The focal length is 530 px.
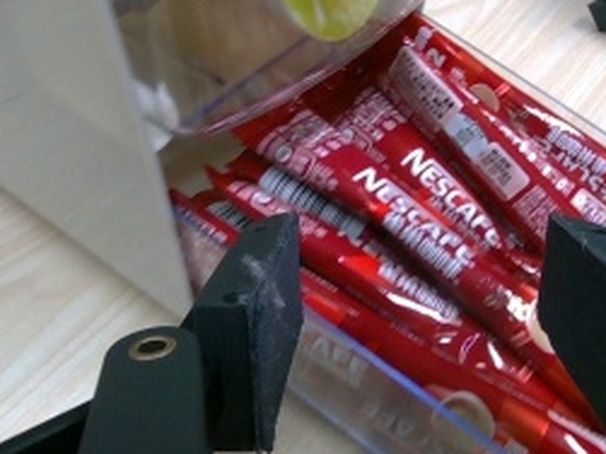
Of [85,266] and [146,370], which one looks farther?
[85,266]

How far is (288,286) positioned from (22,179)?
13.7 cm

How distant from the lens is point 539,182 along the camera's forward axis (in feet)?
0.494

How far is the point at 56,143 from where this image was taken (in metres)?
0.144

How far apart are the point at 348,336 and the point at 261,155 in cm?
6.1

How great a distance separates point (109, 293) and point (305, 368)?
9.3cm

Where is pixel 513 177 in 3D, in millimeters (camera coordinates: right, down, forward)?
(64, -15, 151)

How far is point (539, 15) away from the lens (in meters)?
0.345

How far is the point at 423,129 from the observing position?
0.536ft

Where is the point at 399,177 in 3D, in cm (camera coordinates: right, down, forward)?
(3.0, -1.5, 16.0)

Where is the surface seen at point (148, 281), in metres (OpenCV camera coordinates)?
(-0.048, 0.017, 0.173)

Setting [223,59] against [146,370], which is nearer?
[146,370]

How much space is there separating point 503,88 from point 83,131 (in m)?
0.134

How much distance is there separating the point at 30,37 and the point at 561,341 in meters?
0.119

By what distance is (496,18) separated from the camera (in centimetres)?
34.0

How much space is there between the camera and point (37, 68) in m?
0.121

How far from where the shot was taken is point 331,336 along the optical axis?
129 mm

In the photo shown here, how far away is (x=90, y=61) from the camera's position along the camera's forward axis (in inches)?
4.05

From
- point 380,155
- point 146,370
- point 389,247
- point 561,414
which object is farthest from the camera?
point 380,155

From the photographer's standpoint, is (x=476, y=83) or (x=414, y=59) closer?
(x=414, y=59)

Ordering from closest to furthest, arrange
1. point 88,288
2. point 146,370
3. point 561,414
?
point 146,370
point 561,414
point 88,288

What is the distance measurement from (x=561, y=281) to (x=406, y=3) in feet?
0.301

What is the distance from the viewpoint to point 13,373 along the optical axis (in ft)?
0.623
